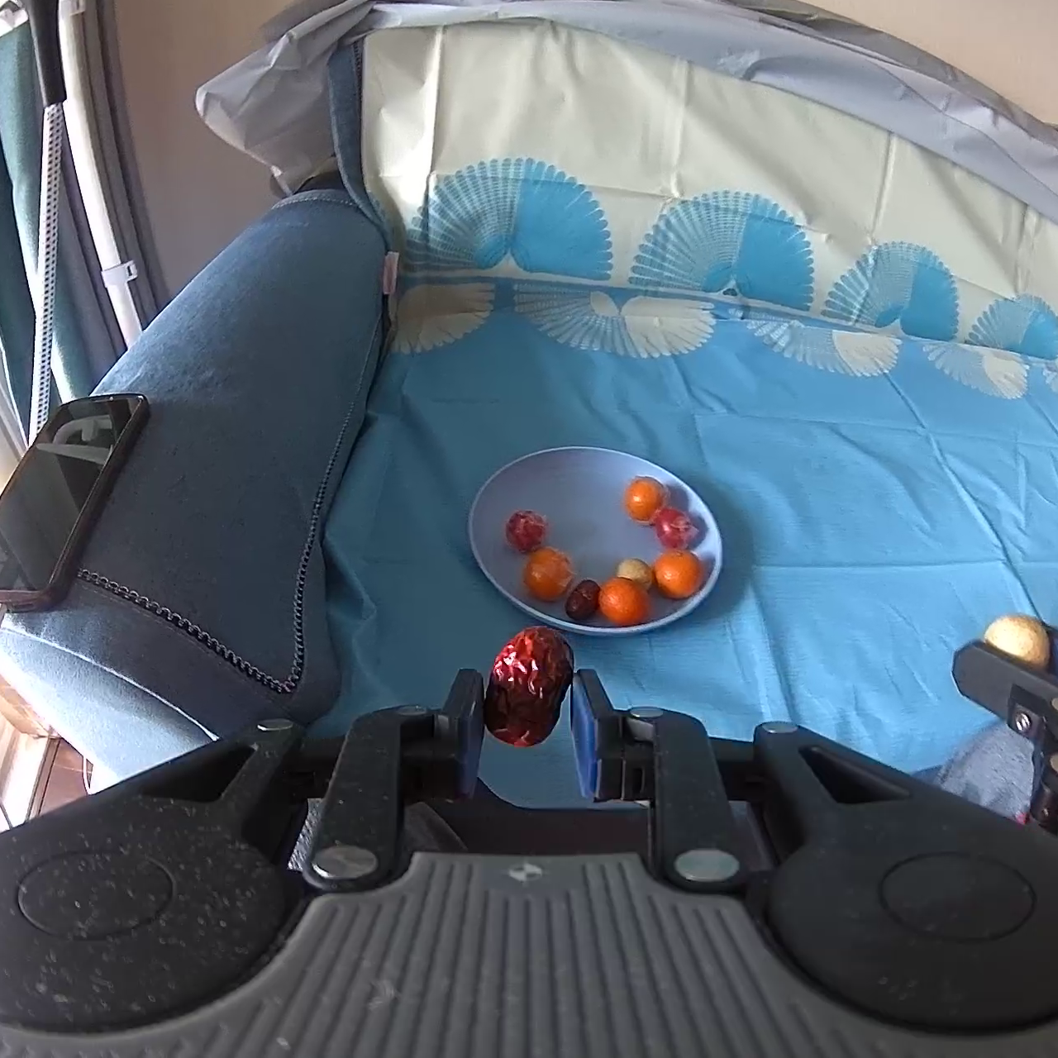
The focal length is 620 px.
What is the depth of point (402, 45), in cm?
56.7
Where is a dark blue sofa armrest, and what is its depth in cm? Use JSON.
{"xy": [234, 447], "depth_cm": 35.6}
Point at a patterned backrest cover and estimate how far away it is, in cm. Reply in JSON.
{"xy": [713, 216], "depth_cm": 71.0}
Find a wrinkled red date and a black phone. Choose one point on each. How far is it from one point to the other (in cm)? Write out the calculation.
Wrinkled red date: pixel (529, 684), depth ≈ 14.3 cm
Black phone: pixel (56, 501), depth ≈ 26.2 cm
Difference in the image plane ≈ 26.3 cm
Depth difference = 26.2 - 14.3 = 11.9 cm
Total distance = sqrt(difference in the image plane^2 + depth difference^2) = sqrt(26.3^2 + 11.9^2) = 28.9 cm
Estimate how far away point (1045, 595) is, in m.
0.463
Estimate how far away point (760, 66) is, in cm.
57.4
